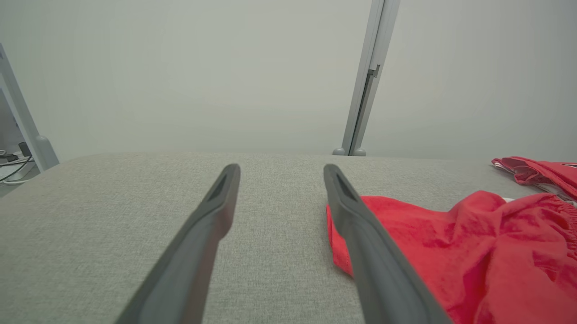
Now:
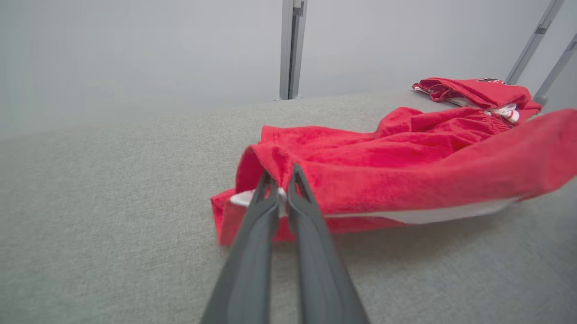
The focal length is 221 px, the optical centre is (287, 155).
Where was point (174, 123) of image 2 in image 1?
[251, 166]
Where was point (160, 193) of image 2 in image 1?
[235, 234]
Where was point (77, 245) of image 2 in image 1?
hidden
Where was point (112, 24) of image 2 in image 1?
[214, 72]
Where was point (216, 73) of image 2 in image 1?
[288, 119]
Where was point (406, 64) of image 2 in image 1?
[483, 131]
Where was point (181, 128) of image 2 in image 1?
[257, 172]
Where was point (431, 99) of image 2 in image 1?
[515, 180]
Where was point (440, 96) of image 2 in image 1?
[525, 179]
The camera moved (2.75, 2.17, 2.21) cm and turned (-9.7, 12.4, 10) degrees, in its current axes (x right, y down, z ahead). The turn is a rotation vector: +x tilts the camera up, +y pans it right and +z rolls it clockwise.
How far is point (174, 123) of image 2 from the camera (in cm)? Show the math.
Same point in image 1: (251, 166)
Lens distortion: small
Corrected for the turn = (251, 166) rotated by (9.7, -12.4, -10) degrees = (198, 139)
Shift in x = 198 − 174 = 24 px
Pixels from centre = 198 − 287 = -89 px
Depth = (focal length × move right − pixels from centre × move ahead) / shift = (221 × 2.75 − (-89) × 2.21) / 24 = (607.75 − (-196.69)) / 24 = 804.44 / 24 = 33.5 cm
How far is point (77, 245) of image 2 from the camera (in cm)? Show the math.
Same point in image 1: hidden, so can't triangulate
Depth by eye ≈ 16.4 cm
